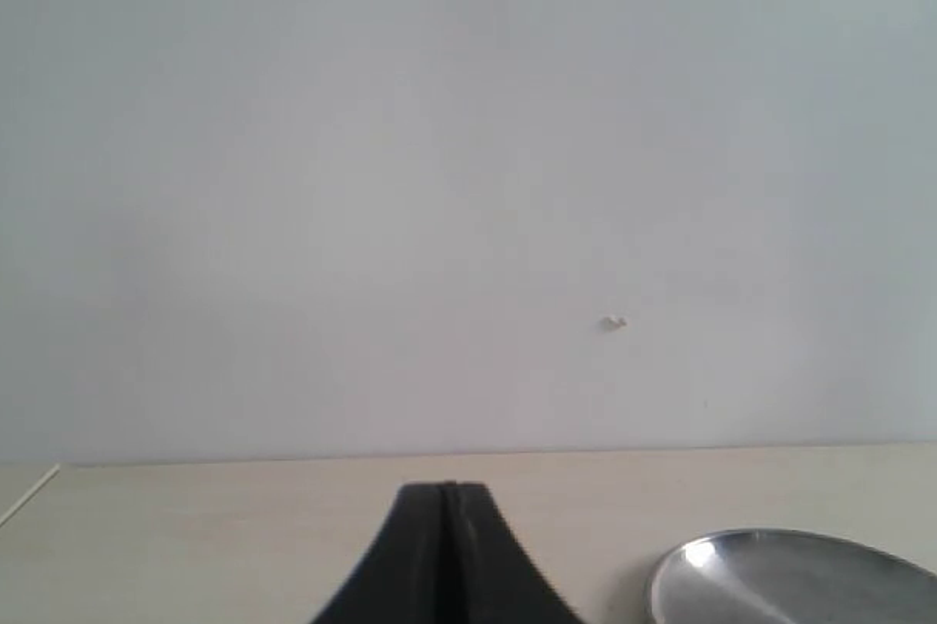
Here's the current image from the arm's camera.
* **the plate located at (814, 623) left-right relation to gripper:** Right.
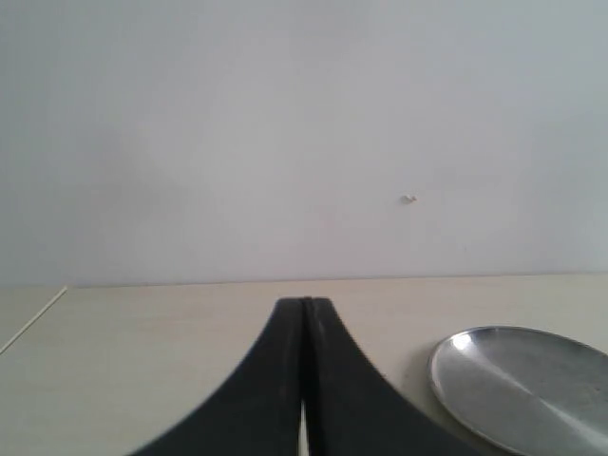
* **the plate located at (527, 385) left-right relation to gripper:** Right.
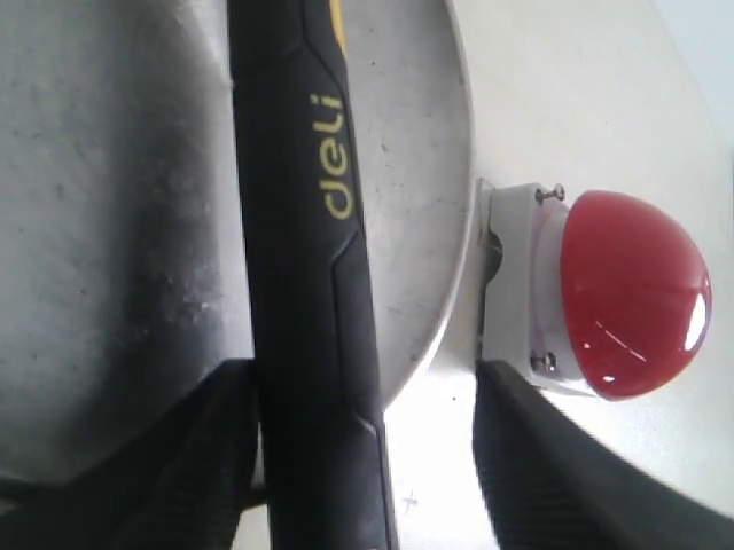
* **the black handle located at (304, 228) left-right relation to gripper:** Left.
